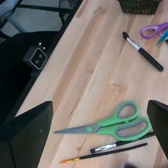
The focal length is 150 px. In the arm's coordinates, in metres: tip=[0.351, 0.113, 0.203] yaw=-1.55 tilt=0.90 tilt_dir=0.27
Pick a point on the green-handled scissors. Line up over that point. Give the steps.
Green-handled scissors: pixel (114, 125)
Where the gripper would land: (127, 143)
Error right in the image ≈ -0.020 m
Error up in the image ≈ 0.032 m
Image right, in the arm's axes = (cos(yaw), sin(yaw)) = (cos(-1.55), sin(-1.55)) = (0.021, -1.000)
Image up, in the arm's axes = (-sin(yaw), cos(yaw)) = (1.000, 0.021)
Move = error right × image right + error up × image up = -0.020 × (0.021, -1.000) + 0.032 × (1.000, 0.021) = (0.032, 0.021) m
Goal = tip + move = (0.351, 0.113) + (0.032, 0.021) = (0.383, 0.134) m
Distance to move = √(0.032² + 0.021²) = 0.038 m
Lined up before the move (within 0.02 m)? 0.038 ≥ 0.02, so no
